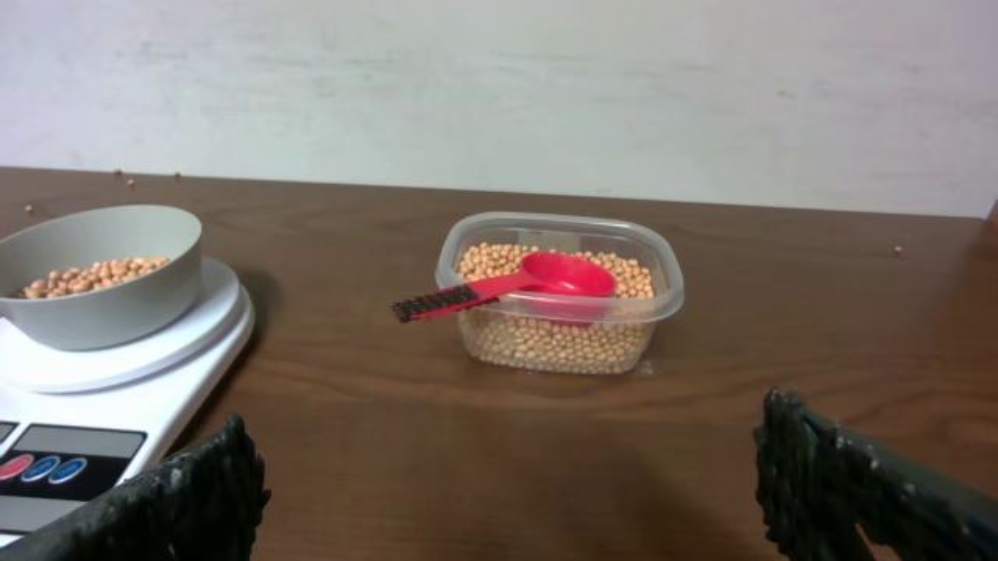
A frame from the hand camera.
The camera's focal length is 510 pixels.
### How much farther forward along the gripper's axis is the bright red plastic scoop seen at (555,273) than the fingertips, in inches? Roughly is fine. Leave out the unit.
9

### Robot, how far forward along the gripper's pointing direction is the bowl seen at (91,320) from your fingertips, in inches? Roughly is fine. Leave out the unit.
7

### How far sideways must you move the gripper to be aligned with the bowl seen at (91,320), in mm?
left 223

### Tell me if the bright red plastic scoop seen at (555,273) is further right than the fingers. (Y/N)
Y

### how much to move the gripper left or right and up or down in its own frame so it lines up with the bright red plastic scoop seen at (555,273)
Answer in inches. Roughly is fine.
right 2; down 3

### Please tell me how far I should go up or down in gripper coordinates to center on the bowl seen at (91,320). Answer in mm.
down 65

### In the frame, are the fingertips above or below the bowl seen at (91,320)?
below

